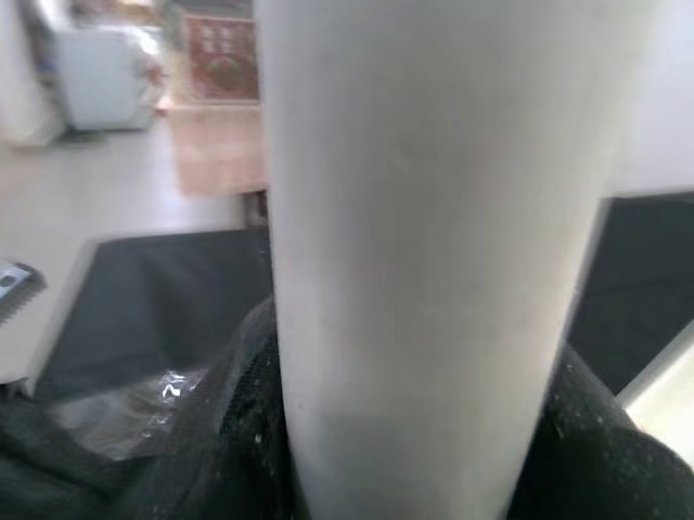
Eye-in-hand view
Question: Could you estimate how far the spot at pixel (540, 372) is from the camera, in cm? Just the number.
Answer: 5.6

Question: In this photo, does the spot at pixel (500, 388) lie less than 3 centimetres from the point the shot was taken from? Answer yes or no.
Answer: No.

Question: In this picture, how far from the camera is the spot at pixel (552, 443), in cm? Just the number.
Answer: 5.8

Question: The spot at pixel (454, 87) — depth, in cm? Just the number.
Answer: 4.3

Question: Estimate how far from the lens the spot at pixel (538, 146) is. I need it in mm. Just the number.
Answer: 46

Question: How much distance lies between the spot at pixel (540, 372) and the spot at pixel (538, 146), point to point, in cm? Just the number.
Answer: 2.9

